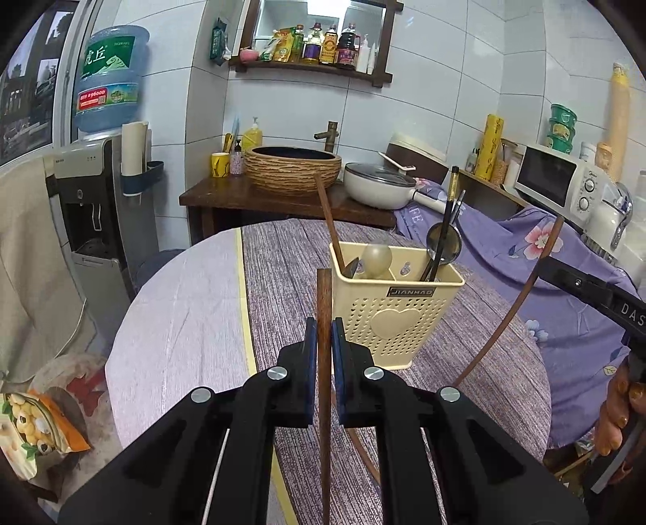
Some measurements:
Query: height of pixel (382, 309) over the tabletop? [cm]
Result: 11.7 cm
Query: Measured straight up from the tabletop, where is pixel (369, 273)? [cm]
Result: 12.2 cm
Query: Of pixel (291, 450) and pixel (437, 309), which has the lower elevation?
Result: pixel (291, 450)
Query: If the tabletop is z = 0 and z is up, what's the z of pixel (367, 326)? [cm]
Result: 9.0 cm
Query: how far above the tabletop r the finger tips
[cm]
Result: 17.6 cm
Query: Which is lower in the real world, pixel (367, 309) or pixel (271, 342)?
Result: pixel (271, 342)
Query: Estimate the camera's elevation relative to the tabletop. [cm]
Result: 27.3 cm
